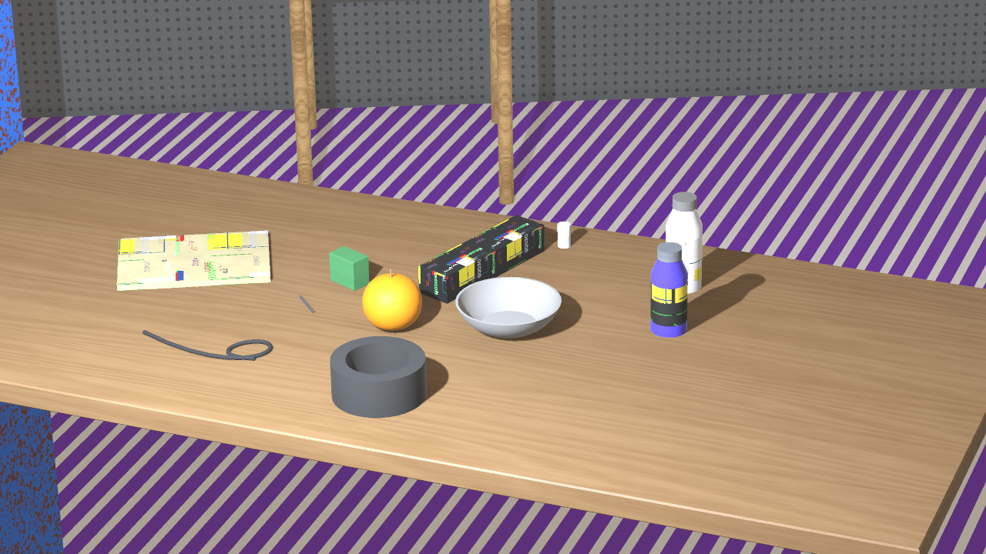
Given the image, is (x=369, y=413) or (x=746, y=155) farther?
(x=746, y=155)

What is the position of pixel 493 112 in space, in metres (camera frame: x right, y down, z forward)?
(0.001, -0.331, 6.031)

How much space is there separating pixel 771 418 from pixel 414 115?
2733mm

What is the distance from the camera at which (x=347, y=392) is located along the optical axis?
3.45 meters

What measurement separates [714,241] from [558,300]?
1.94 metres

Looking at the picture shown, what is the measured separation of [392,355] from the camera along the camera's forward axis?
11.549ft

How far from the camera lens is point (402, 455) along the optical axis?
11.086 feet

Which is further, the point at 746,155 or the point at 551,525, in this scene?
the point at 746,155

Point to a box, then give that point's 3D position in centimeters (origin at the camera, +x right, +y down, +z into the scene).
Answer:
[481, 258], at (-1.4, -2.4, 373.4)

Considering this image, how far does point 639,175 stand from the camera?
228.67 inches

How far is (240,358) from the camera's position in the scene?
3.58 m

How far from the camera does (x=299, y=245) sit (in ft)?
12.67

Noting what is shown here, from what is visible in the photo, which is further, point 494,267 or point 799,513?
point 494,267

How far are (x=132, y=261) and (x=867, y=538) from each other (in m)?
1.09

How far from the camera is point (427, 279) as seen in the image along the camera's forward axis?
3.71m

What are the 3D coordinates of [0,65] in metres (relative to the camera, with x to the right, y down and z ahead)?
(-0.672, -0.288, 4.088)

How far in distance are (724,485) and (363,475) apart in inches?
61.94

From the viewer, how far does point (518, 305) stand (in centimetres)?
368.2
